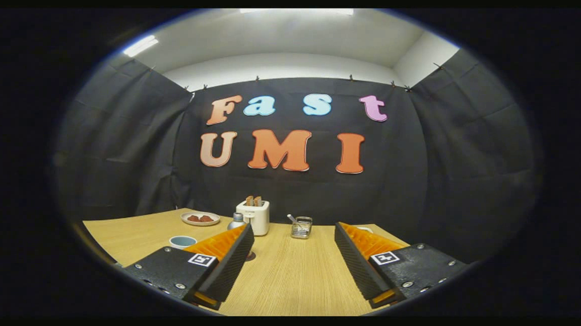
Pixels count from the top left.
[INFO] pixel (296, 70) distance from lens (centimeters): 160.4
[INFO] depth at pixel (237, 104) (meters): 1.083
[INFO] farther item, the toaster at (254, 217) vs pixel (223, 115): pixel (223, 115)
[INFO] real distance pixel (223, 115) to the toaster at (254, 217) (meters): 0.852
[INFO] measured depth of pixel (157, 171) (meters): 0.880
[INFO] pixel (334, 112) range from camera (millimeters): 1010
